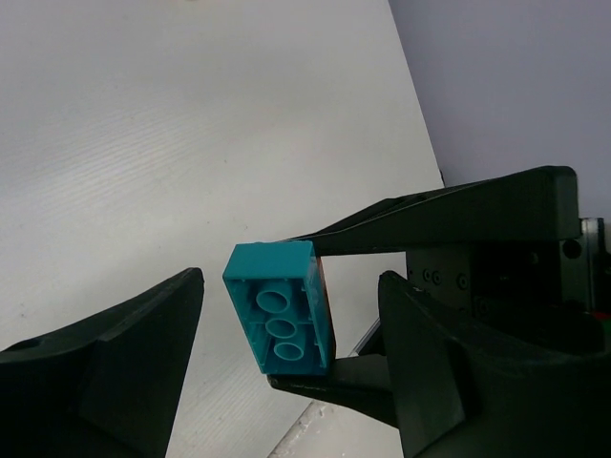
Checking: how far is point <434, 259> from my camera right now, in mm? 177 mm.
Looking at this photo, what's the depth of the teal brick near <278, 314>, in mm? 145 mm.
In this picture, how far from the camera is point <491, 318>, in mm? 147 mm.
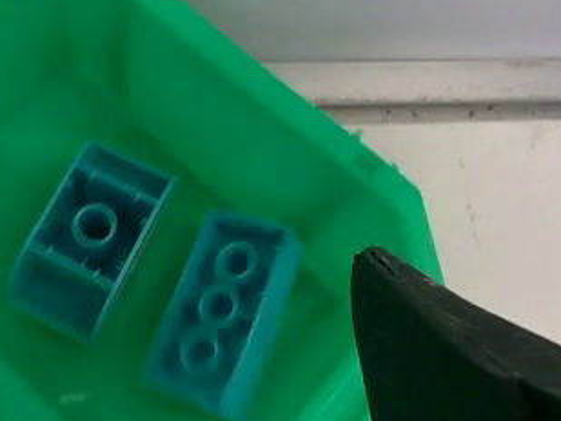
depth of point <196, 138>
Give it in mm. 243 mm.
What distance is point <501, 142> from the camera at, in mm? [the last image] 305 mm.
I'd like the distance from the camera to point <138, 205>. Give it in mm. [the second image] 230 mm.
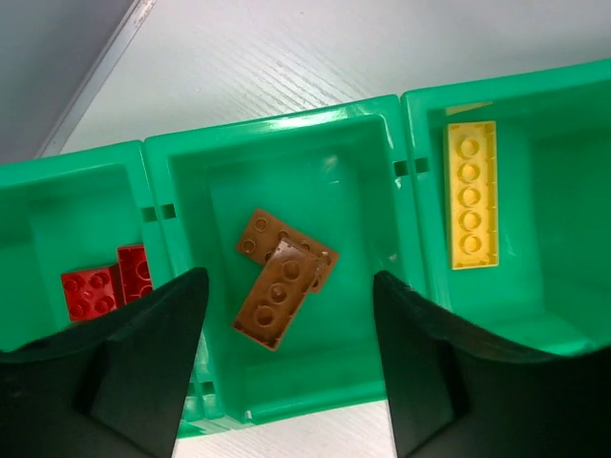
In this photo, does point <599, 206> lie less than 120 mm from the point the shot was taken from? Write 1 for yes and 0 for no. 0
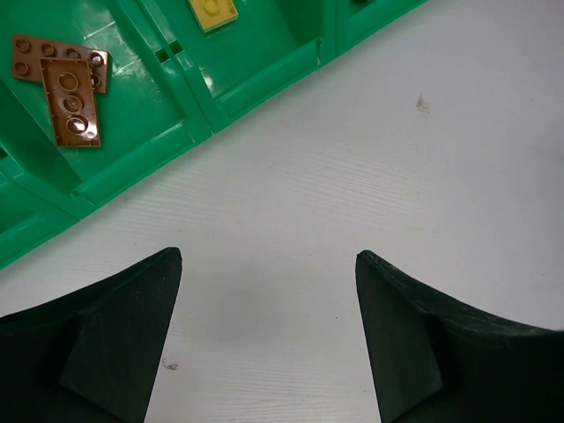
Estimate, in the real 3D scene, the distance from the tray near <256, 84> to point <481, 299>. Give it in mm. 357 mm.
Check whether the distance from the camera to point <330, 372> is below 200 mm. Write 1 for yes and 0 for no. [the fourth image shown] 0
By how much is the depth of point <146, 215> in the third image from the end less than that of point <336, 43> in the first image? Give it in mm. 240 mm.
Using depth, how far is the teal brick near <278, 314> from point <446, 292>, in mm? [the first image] 79 mm.
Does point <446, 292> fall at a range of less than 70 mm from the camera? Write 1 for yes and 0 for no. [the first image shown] 0
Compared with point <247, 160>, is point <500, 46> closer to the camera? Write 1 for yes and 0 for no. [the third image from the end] 0
